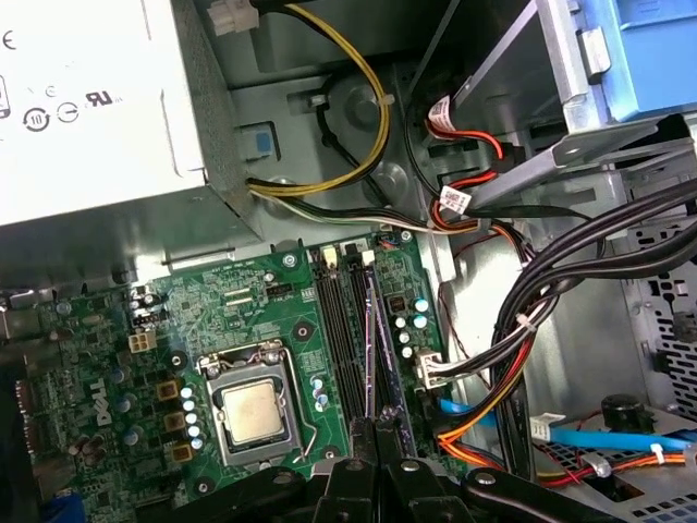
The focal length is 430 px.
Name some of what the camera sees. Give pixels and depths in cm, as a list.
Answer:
- processor socket (254, 411): 24.7 cm

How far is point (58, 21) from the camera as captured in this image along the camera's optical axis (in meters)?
0.12

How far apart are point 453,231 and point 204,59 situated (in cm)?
15.7

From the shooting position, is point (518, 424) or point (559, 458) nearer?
point (518, 424)

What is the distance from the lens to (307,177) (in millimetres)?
274

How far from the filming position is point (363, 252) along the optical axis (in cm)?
24.2

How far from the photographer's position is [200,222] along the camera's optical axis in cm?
16.8

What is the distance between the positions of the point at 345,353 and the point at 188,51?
177 mm

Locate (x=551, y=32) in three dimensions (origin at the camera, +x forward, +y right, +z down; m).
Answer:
(0.125, 0.059, -0.069)

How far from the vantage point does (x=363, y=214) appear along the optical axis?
0.863 ft

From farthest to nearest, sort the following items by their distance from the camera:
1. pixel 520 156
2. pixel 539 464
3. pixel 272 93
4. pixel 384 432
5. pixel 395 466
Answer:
1. pixel 272 93
2. pixel 539 464
3. pixel 520 156
4. pixel 384 432
5. pixel 395 466

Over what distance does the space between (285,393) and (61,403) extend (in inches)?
5.04

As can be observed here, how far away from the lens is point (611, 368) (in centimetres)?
29.3

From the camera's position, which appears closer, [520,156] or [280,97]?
[520,156]

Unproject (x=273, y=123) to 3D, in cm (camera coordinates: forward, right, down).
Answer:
(27.4, -4.8, -9.1)

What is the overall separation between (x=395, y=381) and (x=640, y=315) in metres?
0.19

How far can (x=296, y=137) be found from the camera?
275 millimetres

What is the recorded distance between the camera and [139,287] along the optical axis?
0.823 feet
